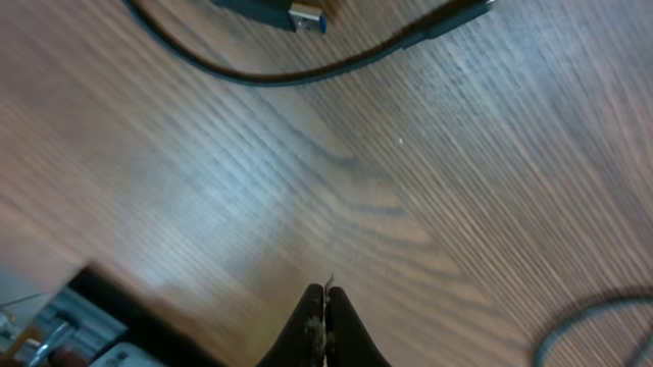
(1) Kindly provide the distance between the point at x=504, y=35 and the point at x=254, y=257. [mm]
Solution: 176 mm.
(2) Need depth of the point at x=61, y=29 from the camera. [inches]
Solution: 6 in.
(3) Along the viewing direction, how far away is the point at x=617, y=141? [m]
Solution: 0.15 m.
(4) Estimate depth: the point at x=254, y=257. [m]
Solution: 0.21 m.
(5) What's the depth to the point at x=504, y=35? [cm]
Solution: 13 cm.
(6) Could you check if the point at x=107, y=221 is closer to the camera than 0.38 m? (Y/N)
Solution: Y.
